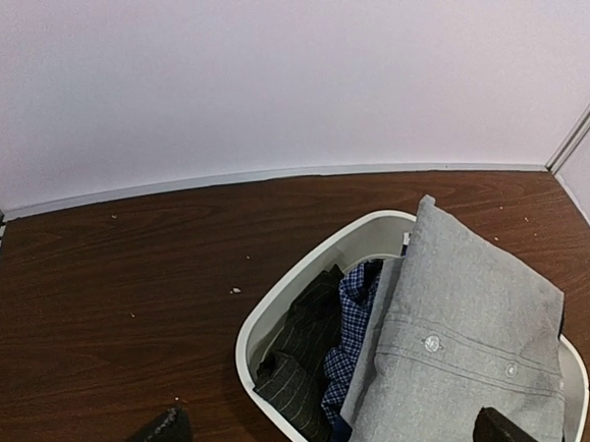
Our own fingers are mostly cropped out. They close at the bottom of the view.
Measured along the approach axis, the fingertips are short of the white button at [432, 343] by 12.0 cm.
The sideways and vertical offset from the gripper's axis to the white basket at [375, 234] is 5.2 cm to the right and 5.8 cm down.
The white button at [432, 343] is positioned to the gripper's right.
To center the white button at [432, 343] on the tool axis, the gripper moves 7.1 cm to the right and 6.4 cm down.
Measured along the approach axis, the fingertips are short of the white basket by 31.6 cm.
